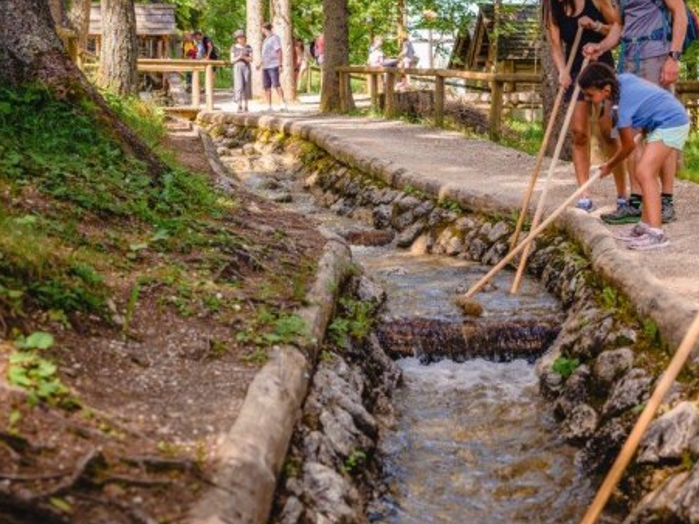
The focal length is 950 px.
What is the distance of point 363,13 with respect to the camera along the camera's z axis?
37.5 m

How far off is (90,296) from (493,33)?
31.4m

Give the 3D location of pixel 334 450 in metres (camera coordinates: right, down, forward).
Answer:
(-0.06, 0.80, 4.08)

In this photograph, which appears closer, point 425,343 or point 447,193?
point 425,343

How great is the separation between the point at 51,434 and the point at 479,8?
1344 inches

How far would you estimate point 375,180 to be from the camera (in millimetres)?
10953

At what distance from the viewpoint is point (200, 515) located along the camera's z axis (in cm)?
281

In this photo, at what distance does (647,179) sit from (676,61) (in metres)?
1.40

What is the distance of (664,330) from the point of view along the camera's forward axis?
4559mm

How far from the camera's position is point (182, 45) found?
37.7 metres

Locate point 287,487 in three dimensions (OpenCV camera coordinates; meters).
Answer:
(-0.22, 0.82, 3.50)

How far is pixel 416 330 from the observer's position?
20.0ft

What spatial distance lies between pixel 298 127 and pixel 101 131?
8.81m

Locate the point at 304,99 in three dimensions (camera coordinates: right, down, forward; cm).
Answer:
(-127, -464, 2732)

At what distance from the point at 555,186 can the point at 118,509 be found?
6877mm

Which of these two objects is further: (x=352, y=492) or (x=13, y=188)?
(x=13, y=188)

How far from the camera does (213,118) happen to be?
19215mm

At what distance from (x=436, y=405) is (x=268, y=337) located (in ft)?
4.47

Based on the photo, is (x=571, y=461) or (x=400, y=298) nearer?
(x=571, y=461)

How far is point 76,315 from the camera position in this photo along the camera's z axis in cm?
403

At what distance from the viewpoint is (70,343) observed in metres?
3.81

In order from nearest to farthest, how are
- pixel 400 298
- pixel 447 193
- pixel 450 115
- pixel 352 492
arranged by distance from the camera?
pixel 352 492 → pixel 400 298 → pixel 447 193 → pixel 450 115

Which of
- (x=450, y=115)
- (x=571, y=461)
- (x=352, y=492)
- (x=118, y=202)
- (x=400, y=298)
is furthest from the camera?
(x=450, y=115)
